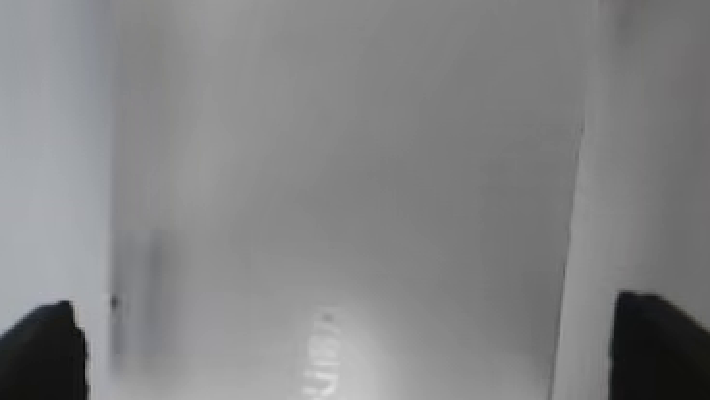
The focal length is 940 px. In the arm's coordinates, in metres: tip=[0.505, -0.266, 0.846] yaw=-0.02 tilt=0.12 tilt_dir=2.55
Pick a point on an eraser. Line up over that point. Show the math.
Eraser: at (348, 259)
Going straight down, the gripper lands at: (351, 299)
Offset right in the image ≈ 0.000 m
Offset up in the image ≈ 0.005 m
Image right, in the arm's axes = (cos(yaw), sin(yaw)) = (cos(-0.02), sin(-0.02)) = (1.000, -0.020)
Image up, in the arm's axes = (-sin(yaw), cos(yaw)) = (0.020, 1.000)
Move = offset right × image right + offset up × image up = 0.000 × (1.000, -0.020) + 0.005 × (0.020, 1.000) = (0.000, 0.005) m
New position = tip + move = (0.505, -0.266) + (0.000, 0.005) = (0.505, -0.261) m
Length of the move = √(0.000² + 0.005²) = 0.005 m
Already lined up (within 0.02 m)? 0.005 < 0.02, so yes
